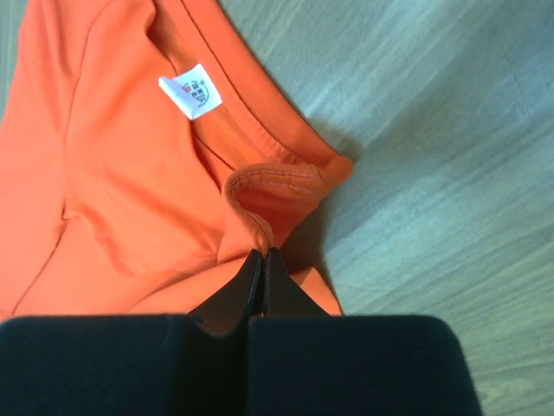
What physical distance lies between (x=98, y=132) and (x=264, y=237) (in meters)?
0.165

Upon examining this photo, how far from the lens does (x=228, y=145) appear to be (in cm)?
20.3

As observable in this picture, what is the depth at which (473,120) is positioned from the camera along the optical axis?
146 mm

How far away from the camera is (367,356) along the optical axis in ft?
0.103

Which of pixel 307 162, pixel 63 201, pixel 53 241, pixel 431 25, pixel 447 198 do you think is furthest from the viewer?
pixel 53 241

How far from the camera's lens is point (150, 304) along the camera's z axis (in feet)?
0.979

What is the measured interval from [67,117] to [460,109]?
0.846 feet

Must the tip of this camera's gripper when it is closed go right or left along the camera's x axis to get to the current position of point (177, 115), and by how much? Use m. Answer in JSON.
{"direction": "left", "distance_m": 0.055}

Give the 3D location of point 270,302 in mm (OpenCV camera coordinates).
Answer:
(-2, 24, 87)

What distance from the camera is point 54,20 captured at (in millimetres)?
202

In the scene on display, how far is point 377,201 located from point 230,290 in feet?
0.369

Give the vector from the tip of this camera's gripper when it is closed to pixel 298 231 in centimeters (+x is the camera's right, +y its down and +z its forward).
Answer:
(1.8, -0.6, 6.6)

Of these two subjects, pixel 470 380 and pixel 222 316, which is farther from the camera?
pixel 222 316

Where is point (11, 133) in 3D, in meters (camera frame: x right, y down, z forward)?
(-0.239, -0.068, 0.299)

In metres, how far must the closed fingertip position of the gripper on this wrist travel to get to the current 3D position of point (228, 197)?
0.032

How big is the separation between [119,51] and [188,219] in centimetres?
11.4

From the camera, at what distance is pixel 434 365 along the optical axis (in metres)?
0.031

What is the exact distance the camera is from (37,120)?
0.271 m

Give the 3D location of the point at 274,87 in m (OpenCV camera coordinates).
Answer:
(-0.002, -0.064, 0.177)

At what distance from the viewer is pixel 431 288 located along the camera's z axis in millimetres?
193

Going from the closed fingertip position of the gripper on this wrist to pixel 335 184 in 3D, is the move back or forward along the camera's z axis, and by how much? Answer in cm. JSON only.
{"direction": "forward", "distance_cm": 3.2}

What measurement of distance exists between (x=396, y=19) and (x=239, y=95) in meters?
0.085

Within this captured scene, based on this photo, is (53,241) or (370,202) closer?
(370,202)

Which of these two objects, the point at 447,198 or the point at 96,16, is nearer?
the point at 447,198

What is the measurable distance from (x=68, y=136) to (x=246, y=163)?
15.4 centimetres

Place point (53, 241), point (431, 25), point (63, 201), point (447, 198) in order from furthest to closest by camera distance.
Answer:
point (53, 241), point (63, 201), point (447, 198), point (431, 25)

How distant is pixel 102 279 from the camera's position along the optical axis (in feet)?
1.136
